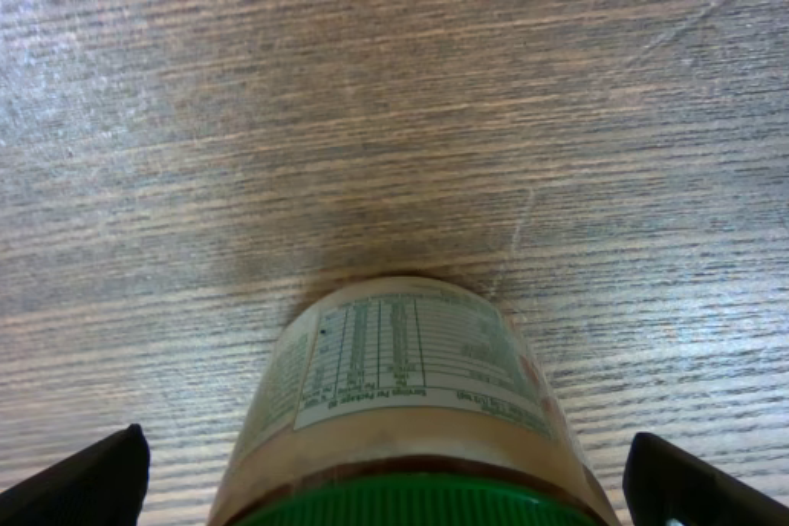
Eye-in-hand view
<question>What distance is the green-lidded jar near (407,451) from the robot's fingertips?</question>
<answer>The gap is 2.9 cm.</answer>
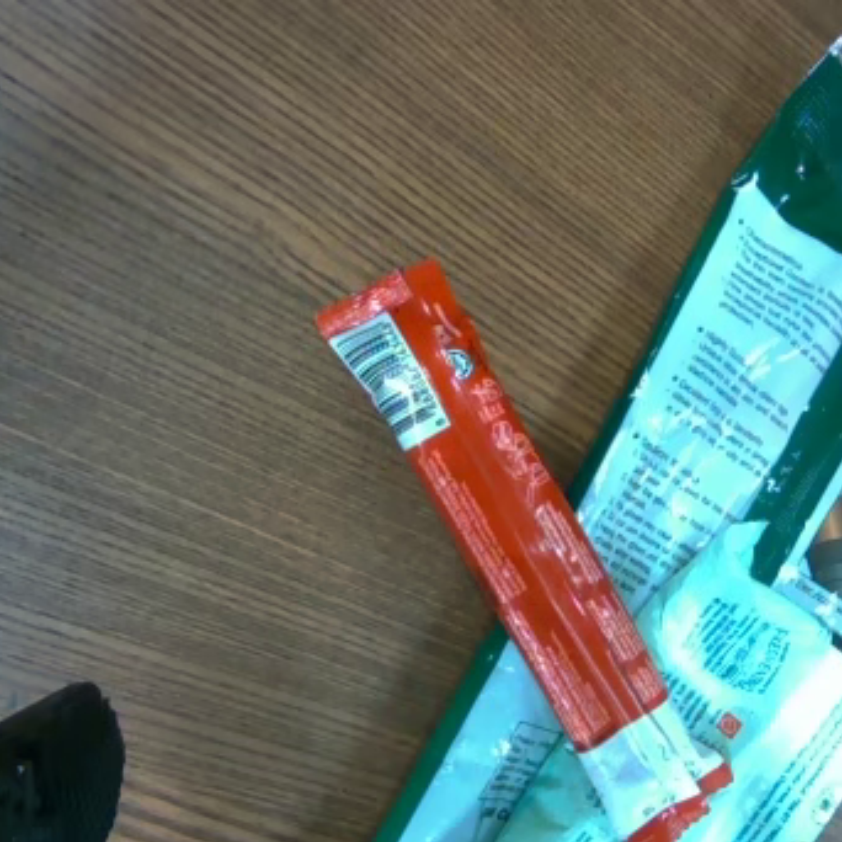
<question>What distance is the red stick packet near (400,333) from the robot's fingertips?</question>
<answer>The gap is 11.8 cm.</answer>
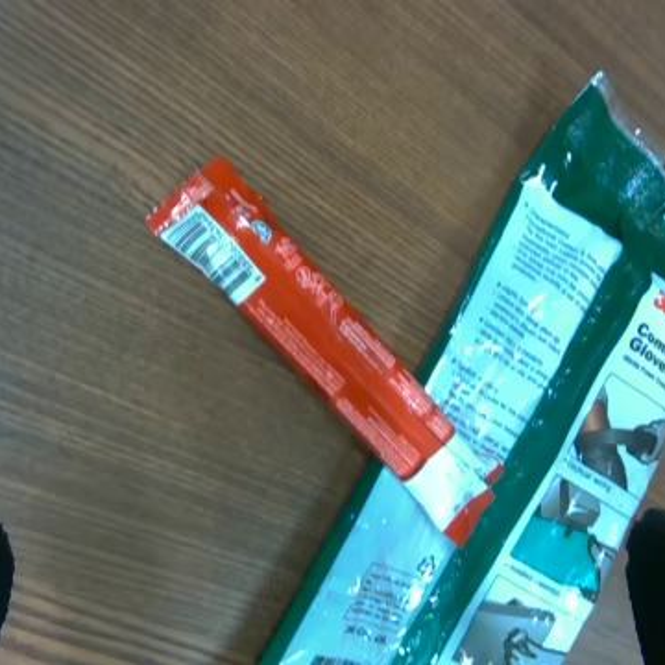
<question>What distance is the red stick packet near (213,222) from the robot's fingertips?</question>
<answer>The gap is 12.5 cm.</answer>
